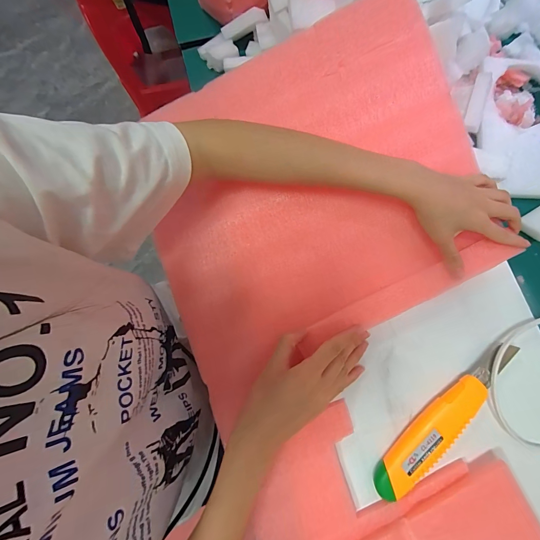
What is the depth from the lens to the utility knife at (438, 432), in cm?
28.7
